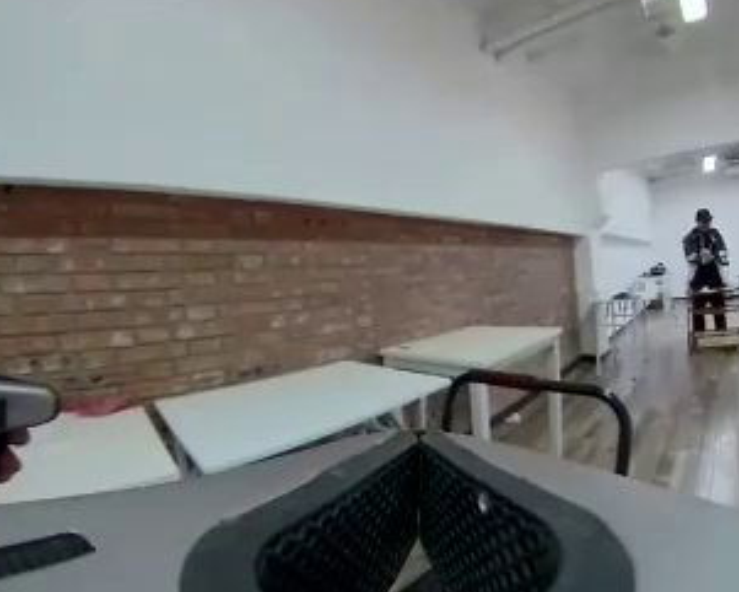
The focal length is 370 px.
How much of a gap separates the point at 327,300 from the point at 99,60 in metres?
1.216

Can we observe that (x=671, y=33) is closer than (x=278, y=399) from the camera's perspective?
No

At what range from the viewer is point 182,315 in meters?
1.224

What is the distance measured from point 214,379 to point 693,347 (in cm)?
451.5

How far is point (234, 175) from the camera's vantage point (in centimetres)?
120.3

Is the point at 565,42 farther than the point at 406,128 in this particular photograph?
Yes

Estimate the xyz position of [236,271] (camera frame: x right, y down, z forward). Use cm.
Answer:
(-49.2, -8.5, 134.9)

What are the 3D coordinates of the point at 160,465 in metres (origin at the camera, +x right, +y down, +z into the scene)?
(-0.431, 0.351, 0.699)

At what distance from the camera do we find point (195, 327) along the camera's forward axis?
1251 mm

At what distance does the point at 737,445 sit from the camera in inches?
55.42

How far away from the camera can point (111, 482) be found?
0.612m

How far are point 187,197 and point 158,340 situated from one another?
0.496 metres

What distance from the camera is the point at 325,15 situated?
1.404m

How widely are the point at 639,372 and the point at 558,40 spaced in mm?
3119

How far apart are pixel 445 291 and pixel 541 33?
6.375ft

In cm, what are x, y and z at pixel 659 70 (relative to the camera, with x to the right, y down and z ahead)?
(280.6, -218.5, 256.1)

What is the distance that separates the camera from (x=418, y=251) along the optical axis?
197.8 cm

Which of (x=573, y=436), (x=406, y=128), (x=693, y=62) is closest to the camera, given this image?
(x=406, y=128)

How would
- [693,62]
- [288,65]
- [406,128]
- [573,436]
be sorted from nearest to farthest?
[288,65]
[406,128]
[573,436]
[693,62]

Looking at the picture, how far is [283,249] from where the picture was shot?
1.472 m

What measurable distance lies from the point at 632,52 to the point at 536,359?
324.6cm

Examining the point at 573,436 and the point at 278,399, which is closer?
the point at 278,399

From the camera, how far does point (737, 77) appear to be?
2002mm
